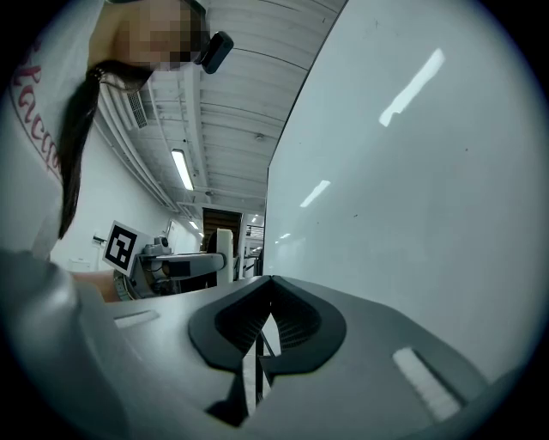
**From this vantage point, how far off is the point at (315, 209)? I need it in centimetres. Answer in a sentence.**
It's about 22.8 cm away.

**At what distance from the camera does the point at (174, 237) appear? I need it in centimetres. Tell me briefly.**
386.7 cm.

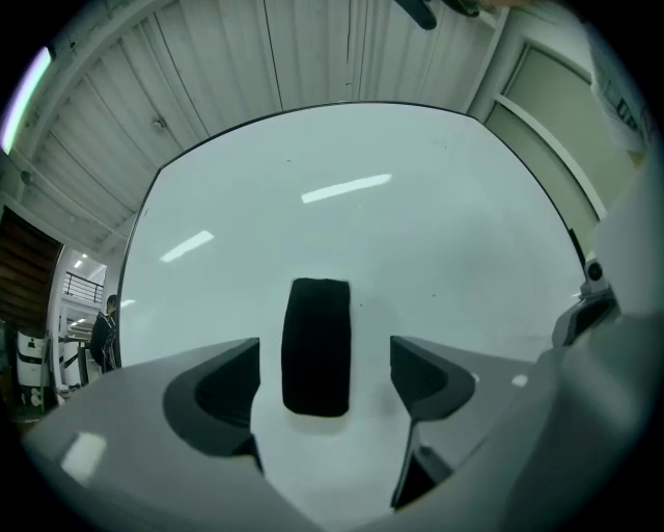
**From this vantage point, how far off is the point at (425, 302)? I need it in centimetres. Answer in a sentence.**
It's about 14.1 cm away.

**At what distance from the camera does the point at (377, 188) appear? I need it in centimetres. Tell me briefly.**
19.2 cm.

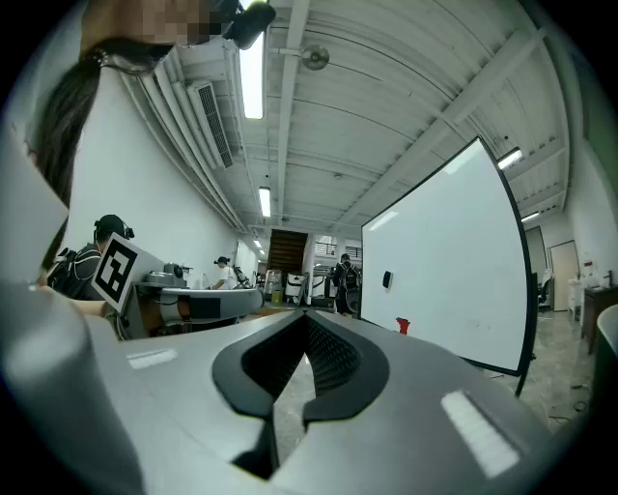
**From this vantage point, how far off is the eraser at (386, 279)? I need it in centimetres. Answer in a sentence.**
It's about 88.3 cm away.

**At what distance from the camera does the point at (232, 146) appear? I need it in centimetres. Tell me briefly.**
167.8 cm.

